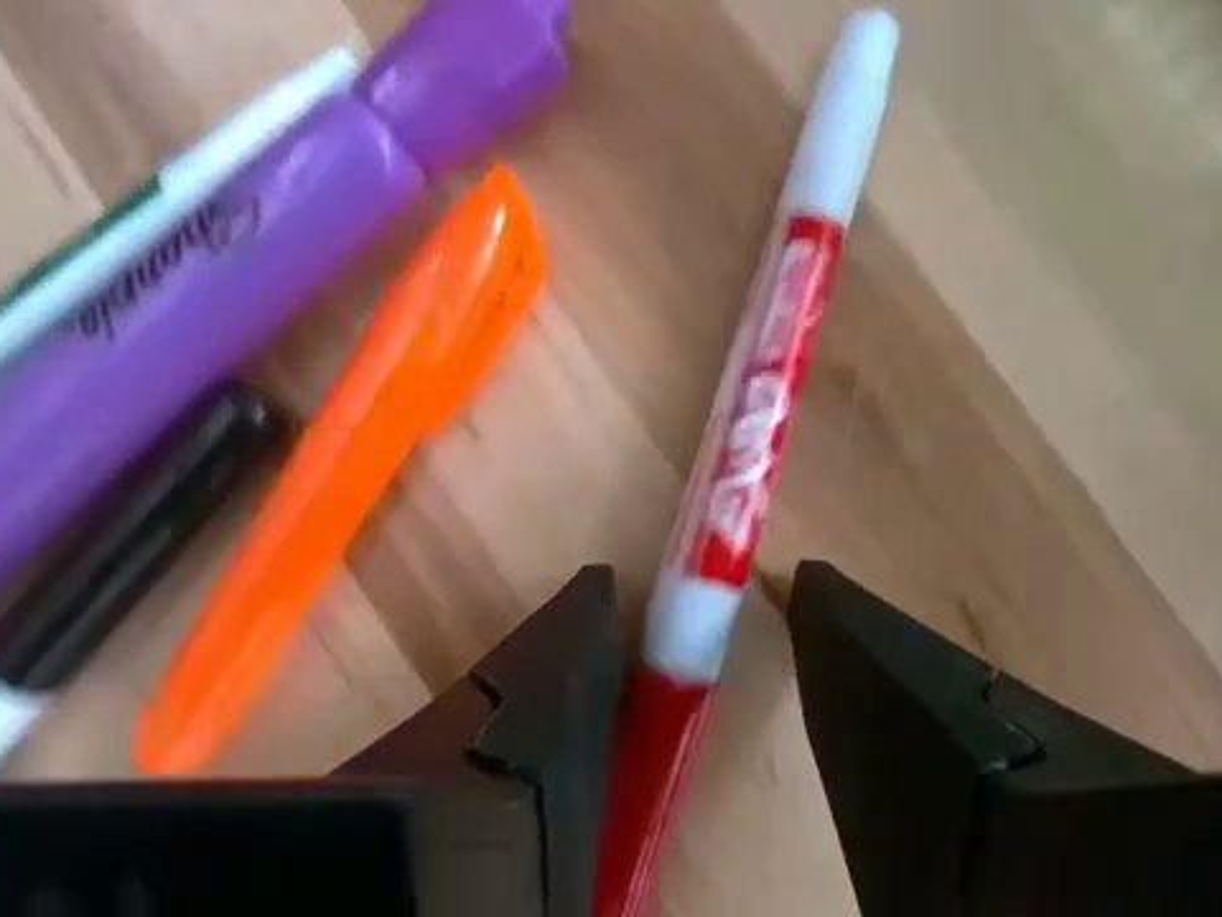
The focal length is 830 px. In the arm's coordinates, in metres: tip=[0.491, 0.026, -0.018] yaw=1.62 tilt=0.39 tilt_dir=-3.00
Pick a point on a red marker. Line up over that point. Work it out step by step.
Red marker: at (734, 485)
Spot straight below the gripper: (713, 598)
Gap right in the image ~ 0.002 m
Gap up in the image ~ 0.015 m
Image right, in the arm's axes = (cos(yaw), sin(yaw)) = (cos(1.62), sin(1.62)) = (-0.049, 0.999)
Image up, in the arm's axes = (-sin(yaw), cos(yaw)) = (-0.999, -0.049)
Move = gap right * image right + gap up * image up = 0.002 * (-0.049, 0.999) + 0.015 * (-0.999, -0.049) = (-0.015, 0.001) m
New position = tip + move = (0.491, 0.026) + (-0.015, 0.001) = (0.476, 0.027) m
Length of the move = sqrt((-0.015)**2 + 0.001**2) = 0.015 m
Lined up already (within 0.02 m)? 0.015 < 0.02, so yes
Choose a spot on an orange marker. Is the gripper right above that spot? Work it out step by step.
Orange marker: at (352, 459)
Spot straight below the gripper: (713, 598)
Gap right in the image ~ -0.044 m
Gap up in the image ~ 0.018 m
Image right, in the arm's axes = (cos(yaw), sin(yaw)) = (cos(1.62), sin(1.62)) = (-0.049, 0.999)
Image up, in the arm's axes = (-sin(yaw), cos(yaw)) = (-0.999, -0.049)
Move = gap right * image right + gap up * image up = -0.044 * (-0.049, 0.999) + 0.018 * (-0.999, -0.049) = (-0.016, -0.045) m
New position = tip + move = (0.491, 0.026) + (-0.016, -0.045) = (0.475, -0.019) m
Length of the move = sqrt((-0.016)**2 + (-0.045)**2) = 0.048 m
Lined up (within 0.02 m)? 0.048 >= 0.02, so no
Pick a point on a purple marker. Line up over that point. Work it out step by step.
Purple marker: at (189, 306)
Spot straight below the gripper: (713, 598)
Gap right in the image ~ -0.063 m
Gap up in the image ~ 0.036 m
Image right, in the arm's axes = (cos(yaw), sin(yaw)) = (cos(1.62), sin(1.62)) = (-0.049, 0.999)
Image up, in the arm's axes = (-sin(yaw), cos(yaw)) = (-0.999, -0.049)
Move = gap right * image right + gap up * image up = -0.063 * (-0.049, 0.999) + 0.036 * (-0.999, -0.049) = (-0.033, -0.065) m
New position = tip + move = (0.491, 0.026) + (-0.033, -0.065) = (0.458, -0.039) m
Length of the move = sqrt((-0.033)**2 + (-0.065)**2) = 0.073 m
Lined up already (within 0.02 m)? 0.073 >= 0.02, so no
